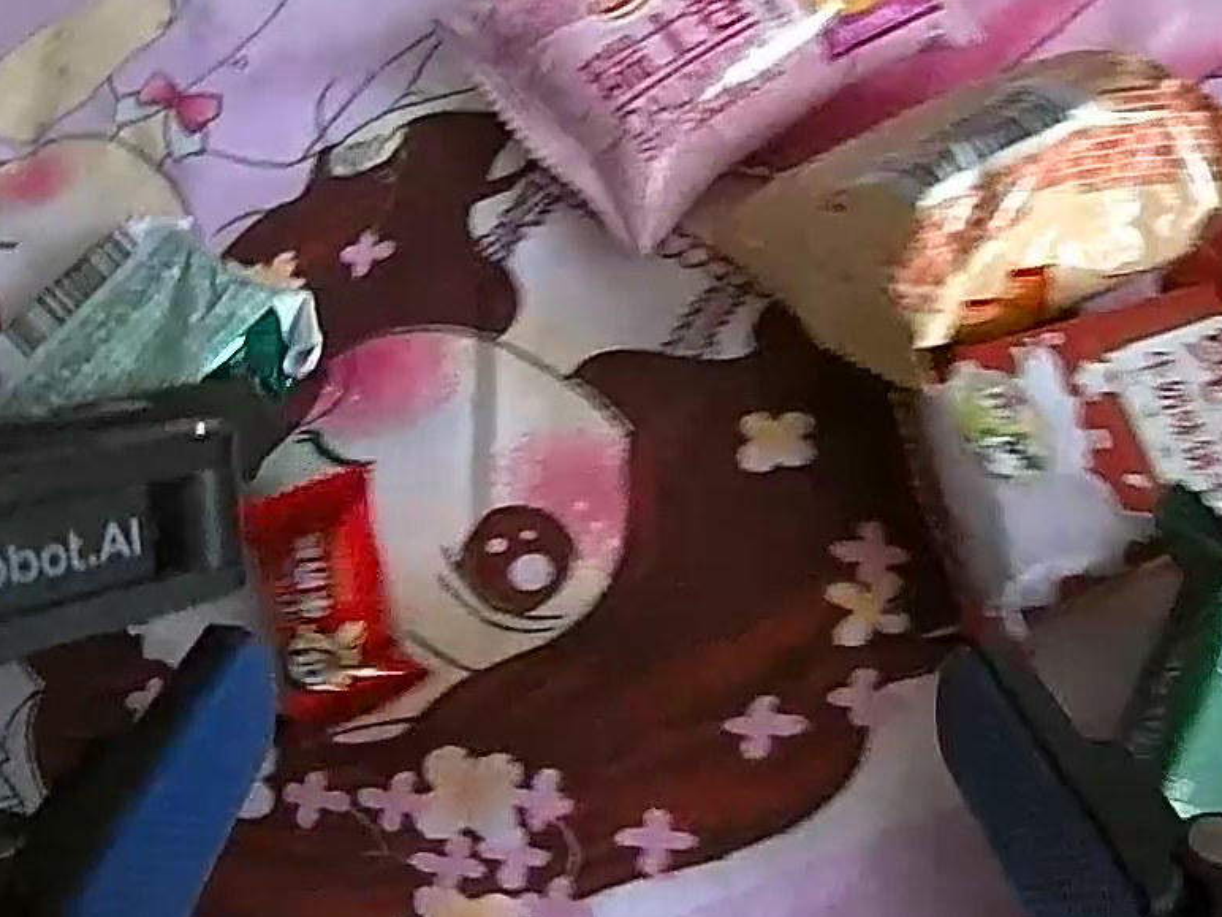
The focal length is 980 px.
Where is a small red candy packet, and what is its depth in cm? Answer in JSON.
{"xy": [311, 542], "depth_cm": 14.6}
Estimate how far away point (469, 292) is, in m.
0.188
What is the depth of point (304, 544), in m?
0.146
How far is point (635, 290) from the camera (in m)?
0.185
